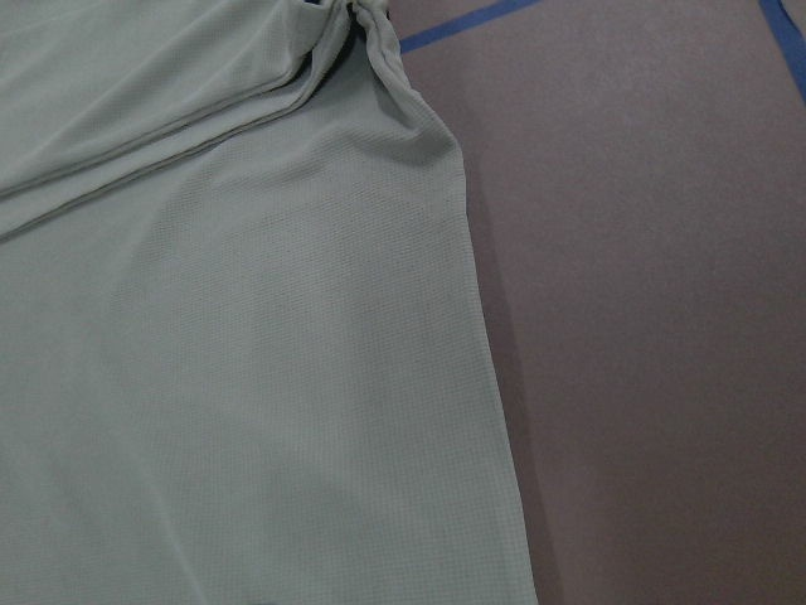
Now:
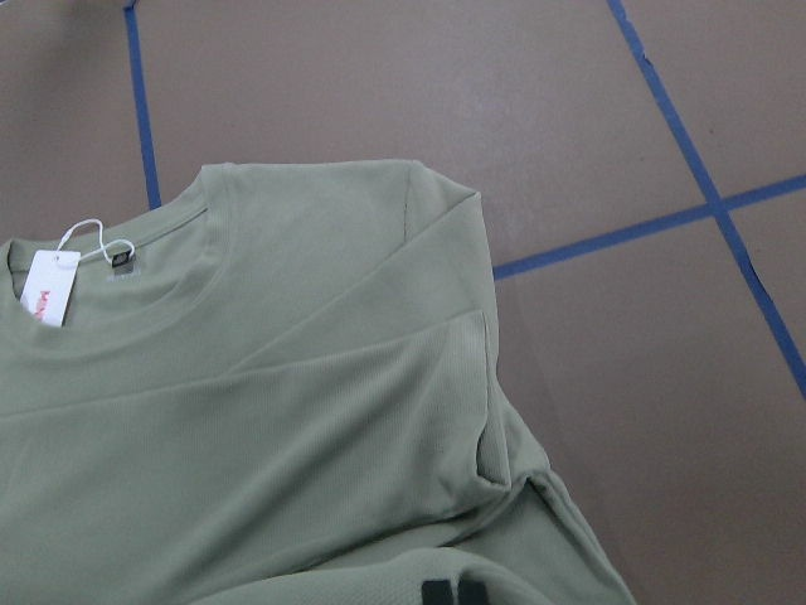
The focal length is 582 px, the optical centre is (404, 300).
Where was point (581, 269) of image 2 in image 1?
[523, 18]
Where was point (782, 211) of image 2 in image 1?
out of view
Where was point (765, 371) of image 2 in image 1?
[768, 124]
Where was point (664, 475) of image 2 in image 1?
[587, 268]
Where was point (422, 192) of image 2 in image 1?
out of view
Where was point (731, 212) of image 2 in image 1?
out of view
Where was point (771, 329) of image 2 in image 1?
[788, 67]
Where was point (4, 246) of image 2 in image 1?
out of view
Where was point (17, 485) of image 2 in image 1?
out of view
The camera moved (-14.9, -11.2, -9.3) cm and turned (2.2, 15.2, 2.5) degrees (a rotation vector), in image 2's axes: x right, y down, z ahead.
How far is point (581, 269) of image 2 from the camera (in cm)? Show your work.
Same point in image 1: (523, 18)
Lens distortion: small
Without the rotation = (523, 18) rotated by (-2.2, -15.2, -2.5) degrees = (355, 48)
Disparity in x = 355 - 581 = -226 px
Pixels from centre = 355 - 404 = -49 px
Depth = (focal length × move right - pixels from centre × move ahead) / disparity = (582 × (-14.9) - (-49) × (-9.3)) / (-226) = (-8671.8 - 455.7) / (-226) = -9127.5 / (-226) = 40.4 cm
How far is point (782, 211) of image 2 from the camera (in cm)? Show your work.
Same point in image 1: out of view, so can't triangulate
Estimated depth ≈ 39.8 cm
